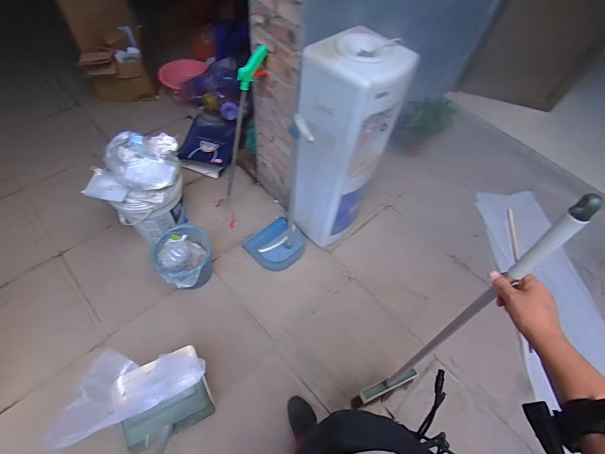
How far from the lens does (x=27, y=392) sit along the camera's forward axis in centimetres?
114.9

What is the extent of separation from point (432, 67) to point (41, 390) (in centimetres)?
251.0

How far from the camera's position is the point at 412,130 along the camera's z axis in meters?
1.88

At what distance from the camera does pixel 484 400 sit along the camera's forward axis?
1322 mm

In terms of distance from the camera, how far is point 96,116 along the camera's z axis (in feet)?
6.59

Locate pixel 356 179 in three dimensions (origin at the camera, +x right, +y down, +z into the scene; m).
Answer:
(0.227, -0.196, 1.312)

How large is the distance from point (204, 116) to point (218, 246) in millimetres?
925

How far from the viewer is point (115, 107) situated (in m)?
2.00

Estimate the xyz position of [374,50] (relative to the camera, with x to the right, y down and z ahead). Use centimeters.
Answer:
(23.4, -57.4, 102.2)

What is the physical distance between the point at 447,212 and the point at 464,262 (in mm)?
326

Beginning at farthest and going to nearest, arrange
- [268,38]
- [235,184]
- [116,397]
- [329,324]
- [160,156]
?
[235,184] > [329,324] > [160,156] > [268,38] > [116,397]

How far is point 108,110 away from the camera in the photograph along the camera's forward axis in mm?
2000

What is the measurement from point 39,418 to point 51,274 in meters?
0.62

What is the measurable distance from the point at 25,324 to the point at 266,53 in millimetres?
1474

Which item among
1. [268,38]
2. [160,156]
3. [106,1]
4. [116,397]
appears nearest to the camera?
[116,397]

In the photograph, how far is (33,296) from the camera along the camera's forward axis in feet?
4.59

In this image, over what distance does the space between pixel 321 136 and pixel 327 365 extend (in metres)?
0.93

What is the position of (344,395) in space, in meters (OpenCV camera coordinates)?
(0.173, 0.688, 1.286)

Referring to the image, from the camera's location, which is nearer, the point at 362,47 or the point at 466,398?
the point at 362,47

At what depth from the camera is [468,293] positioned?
1.67 metres

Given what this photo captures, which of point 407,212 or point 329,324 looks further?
point 407,212

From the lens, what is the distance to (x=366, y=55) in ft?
3.38

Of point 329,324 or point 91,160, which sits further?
point 91,160
